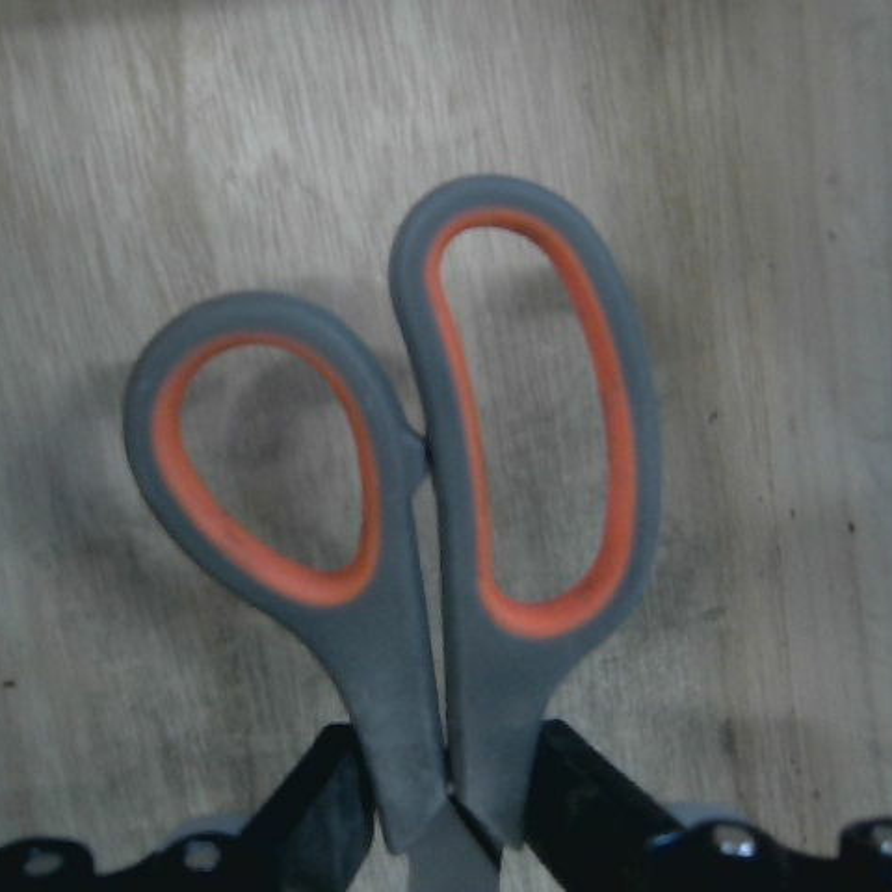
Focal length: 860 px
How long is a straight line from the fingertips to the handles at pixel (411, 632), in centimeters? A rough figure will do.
About 4 cm from the handles at pixel (411, 632).
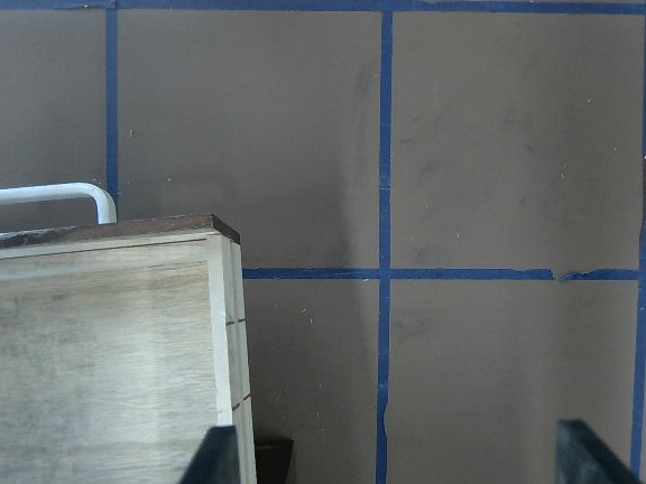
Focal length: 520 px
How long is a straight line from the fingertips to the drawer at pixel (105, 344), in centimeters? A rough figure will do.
About 27 cm from the drawer at pixel (105, 344).
